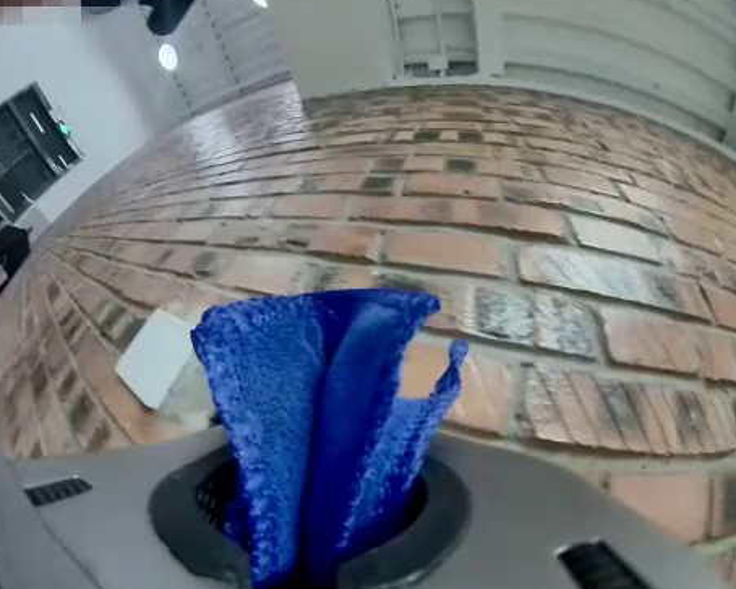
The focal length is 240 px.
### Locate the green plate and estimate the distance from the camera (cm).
I can't spot any green plate.

